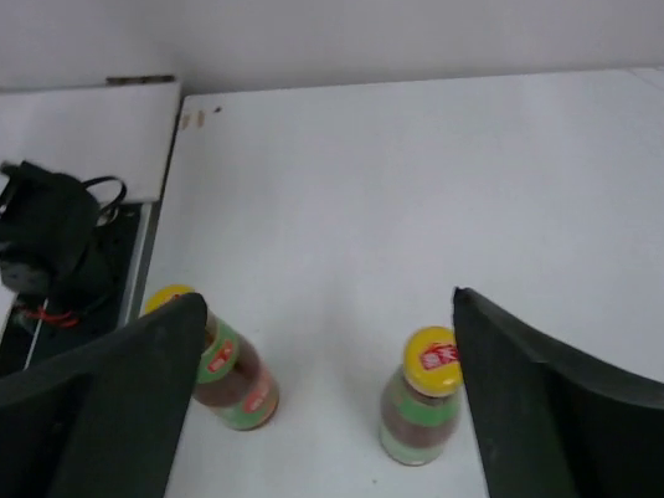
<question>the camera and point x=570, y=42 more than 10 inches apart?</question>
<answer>Yes</answer>
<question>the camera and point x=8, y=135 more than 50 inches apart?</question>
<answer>No</answer>
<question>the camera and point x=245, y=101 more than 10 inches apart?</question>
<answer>Yes</answer>
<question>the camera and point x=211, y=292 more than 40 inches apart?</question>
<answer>No</answer>
